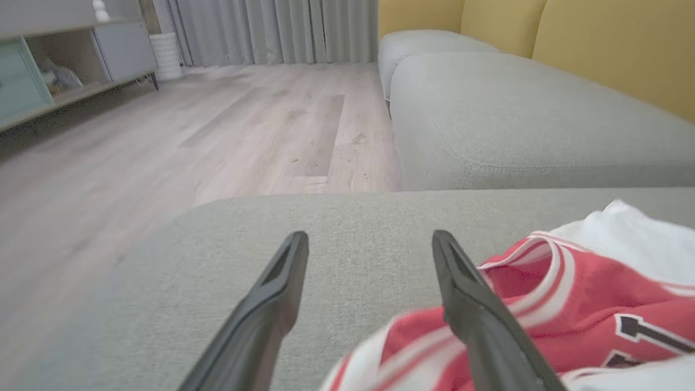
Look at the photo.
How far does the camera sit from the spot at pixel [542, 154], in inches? 18.6 inches
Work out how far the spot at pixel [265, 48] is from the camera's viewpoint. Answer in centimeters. 338.1 centimeters
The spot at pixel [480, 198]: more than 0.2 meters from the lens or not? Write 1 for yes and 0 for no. 1
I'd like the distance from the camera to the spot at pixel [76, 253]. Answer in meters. 0.874 meters
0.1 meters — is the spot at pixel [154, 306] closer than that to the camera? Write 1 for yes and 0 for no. 0
